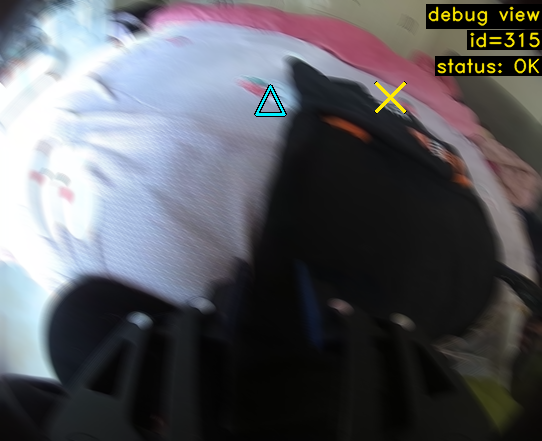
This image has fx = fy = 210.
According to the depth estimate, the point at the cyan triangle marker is 22.8 cm from the camera.
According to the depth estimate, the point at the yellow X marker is 40.1 cm from the camera.
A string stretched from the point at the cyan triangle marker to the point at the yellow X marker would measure 38.5 cm.
